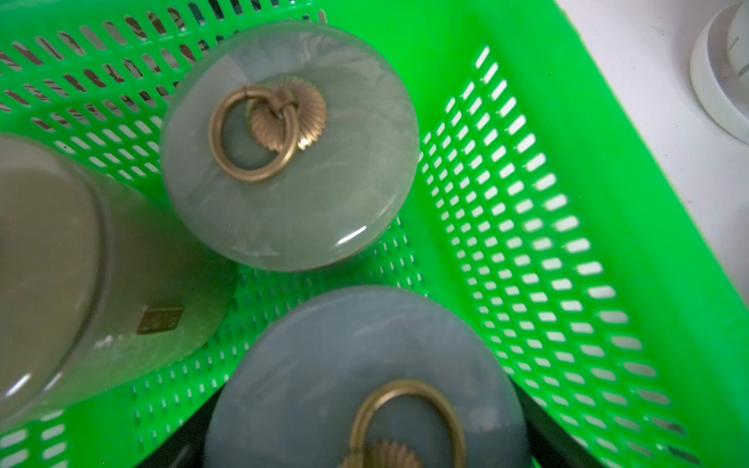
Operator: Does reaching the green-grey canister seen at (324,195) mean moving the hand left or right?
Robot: left
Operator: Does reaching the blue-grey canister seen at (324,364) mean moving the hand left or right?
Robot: left
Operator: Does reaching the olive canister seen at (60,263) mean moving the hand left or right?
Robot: left
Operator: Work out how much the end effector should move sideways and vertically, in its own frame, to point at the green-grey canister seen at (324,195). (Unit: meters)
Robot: 0.013 left / 0.063 up
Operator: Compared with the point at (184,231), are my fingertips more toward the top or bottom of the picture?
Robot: bottom
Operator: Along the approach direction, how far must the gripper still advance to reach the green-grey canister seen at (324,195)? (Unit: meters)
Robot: 0.006
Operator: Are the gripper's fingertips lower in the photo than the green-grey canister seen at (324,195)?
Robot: yes
